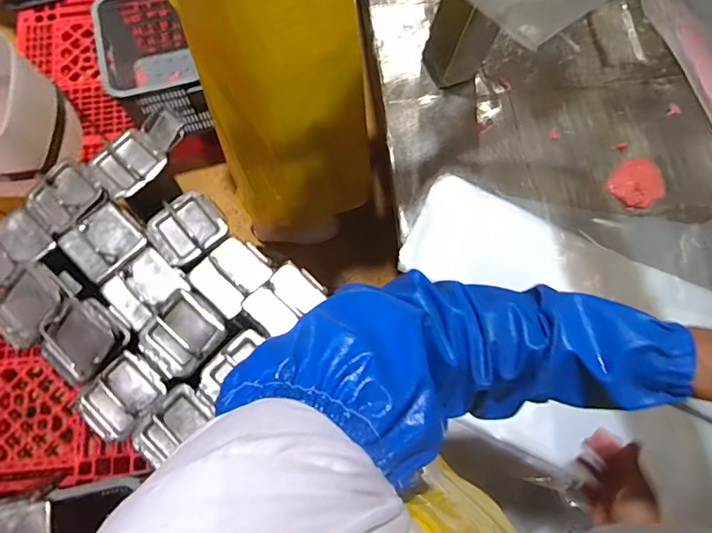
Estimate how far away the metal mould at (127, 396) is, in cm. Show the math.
Edge pixels: (151, 367), (90, 428)
Actual size ≈ 13.3 cm
Apparent size = √((151 - 90)² + (428 - 367)²) = 86 px
Focal length ≈ 490 px
Distance = focal length · actual size / apparent size = 490 · 13.3 / 86 = 75.8 cm
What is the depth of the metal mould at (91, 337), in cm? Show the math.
Edge pixels: (55, 369), (111, 313)
Actual size ≈ 12.3 cm
Apparent size = √((111 - 55)² + (369 - 313)²) = 79 px
Distance = focal length · actual size / apparent size = 490 · 12.3 / 79 = 76.3 cm
